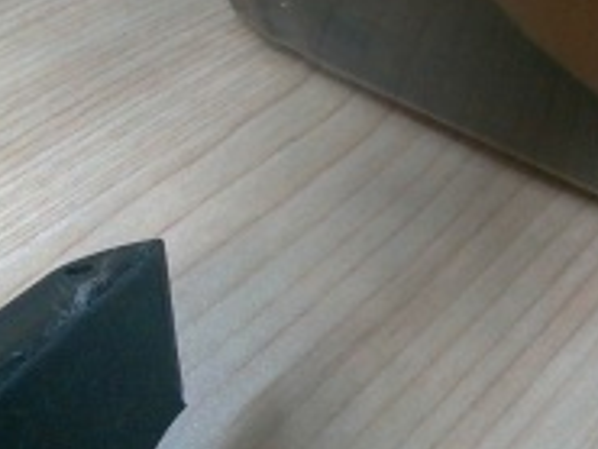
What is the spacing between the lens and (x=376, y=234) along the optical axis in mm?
127

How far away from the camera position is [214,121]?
14.4cm

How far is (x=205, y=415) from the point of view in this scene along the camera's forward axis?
0.376ft

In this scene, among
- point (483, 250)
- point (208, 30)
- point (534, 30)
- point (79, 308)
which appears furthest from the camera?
point (208, 30)

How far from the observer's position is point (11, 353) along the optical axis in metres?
0.070

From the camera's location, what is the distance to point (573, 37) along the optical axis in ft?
0.318

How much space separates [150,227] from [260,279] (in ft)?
0.075

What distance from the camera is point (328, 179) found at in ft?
0.439

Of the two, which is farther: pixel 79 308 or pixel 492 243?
pixel 492 243

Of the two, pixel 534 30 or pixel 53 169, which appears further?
pixel 53 169

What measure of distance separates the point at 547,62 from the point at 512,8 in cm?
1.1

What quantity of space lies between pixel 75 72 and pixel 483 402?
0.104 meters

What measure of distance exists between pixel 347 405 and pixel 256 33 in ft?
0.269

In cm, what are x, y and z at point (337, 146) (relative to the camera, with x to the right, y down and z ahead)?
(0.8, -1.5, 13.7)

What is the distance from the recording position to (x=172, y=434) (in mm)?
114

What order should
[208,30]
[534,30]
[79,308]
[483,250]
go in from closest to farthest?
1. [79,308]
2. [534,30]
3. [483,250]
4. [208,30]

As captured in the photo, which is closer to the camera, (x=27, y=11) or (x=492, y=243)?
(x=492, y=243)

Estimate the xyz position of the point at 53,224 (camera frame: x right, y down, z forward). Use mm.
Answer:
(-42, 0, 136)

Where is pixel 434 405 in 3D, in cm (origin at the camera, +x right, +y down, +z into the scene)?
(2.2, 2.9, 11.0)

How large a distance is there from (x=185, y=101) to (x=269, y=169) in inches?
0.94

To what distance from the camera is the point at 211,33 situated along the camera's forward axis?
0.156m

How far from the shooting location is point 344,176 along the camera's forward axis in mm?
134
